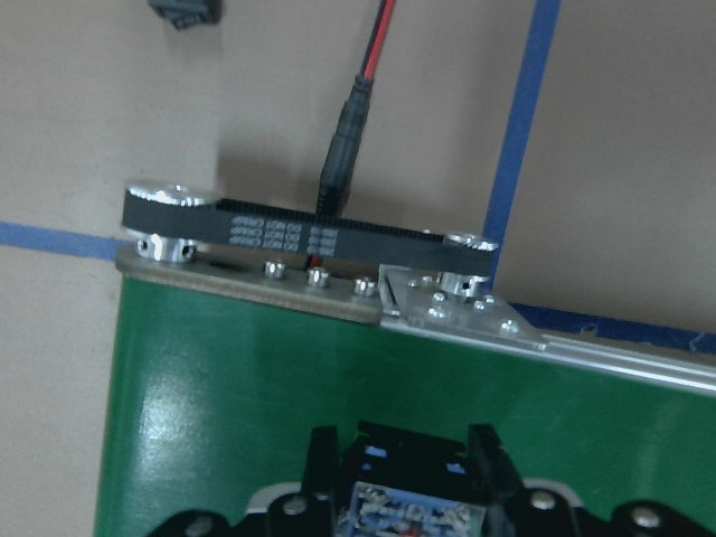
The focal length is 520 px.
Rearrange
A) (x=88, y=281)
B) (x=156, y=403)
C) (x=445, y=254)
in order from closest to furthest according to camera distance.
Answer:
(x=156, y=403), (x=445, y=254), (x=88, y=281)

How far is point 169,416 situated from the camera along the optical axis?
164mm

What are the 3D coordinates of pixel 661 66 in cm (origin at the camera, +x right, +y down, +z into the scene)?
(12.5, -8.5, 21.5)

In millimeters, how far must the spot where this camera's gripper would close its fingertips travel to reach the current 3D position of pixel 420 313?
44

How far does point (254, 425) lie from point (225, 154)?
11.2 cm

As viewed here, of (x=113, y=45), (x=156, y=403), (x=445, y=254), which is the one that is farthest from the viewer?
(x=113, y=45)

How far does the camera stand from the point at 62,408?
240 millimetres

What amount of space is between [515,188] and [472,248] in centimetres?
5.4

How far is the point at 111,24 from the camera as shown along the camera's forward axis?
0.202 m

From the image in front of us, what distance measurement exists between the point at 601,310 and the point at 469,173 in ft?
0.293

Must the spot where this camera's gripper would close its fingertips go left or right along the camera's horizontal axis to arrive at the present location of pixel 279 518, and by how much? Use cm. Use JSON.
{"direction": "left", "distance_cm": 2.9}

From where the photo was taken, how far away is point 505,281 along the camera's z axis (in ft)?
0.766

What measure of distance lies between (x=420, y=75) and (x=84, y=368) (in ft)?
0.643

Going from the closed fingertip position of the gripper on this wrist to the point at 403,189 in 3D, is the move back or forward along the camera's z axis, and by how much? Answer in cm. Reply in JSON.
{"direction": "forward", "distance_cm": 6.1}

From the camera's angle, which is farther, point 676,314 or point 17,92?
point 676,314

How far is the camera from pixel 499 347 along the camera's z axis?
162 millimetres

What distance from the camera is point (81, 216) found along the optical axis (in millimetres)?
219

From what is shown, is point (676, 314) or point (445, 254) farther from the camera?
point (676, 314)

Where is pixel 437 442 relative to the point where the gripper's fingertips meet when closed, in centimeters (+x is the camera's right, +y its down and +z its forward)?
(1.1, -0.4, 0.0)

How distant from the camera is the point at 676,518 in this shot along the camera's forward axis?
10.3 centimetres

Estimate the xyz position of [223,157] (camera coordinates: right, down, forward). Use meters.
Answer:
(-0.057, -0.047, 0.215)

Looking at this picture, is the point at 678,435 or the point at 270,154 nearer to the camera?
the point at 678,435

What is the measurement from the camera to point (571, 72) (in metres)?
0.214

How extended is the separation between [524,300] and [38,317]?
21.7 centimetres

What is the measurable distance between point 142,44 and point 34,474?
0.672 feet

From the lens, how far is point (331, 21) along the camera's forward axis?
0.673 ft

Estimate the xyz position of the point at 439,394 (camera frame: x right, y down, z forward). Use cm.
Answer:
(2.4, 3.9, 16.2)
